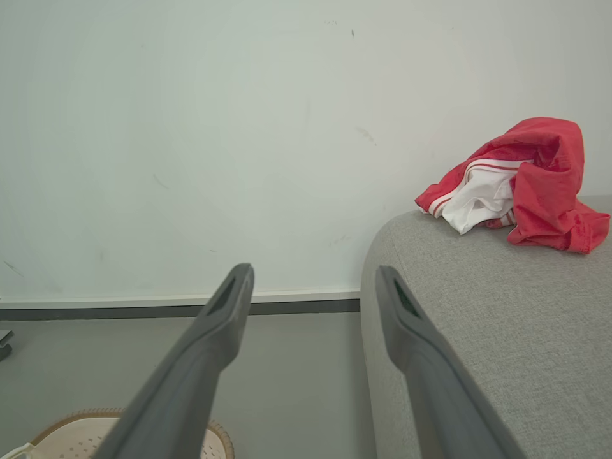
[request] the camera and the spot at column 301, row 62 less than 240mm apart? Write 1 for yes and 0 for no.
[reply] 0
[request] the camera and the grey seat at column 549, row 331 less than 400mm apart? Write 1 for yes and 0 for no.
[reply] 1
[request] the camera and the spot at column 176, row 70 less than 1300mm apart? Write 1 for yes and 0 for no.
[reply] 1
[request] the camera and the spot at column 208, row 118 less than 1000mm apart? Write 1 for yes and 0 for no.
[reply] 1
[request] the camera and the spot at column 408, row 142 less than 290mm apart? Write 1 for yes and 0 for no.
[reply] 0
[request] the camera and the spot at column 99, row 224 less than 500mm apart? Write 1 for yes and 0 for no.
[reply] 0
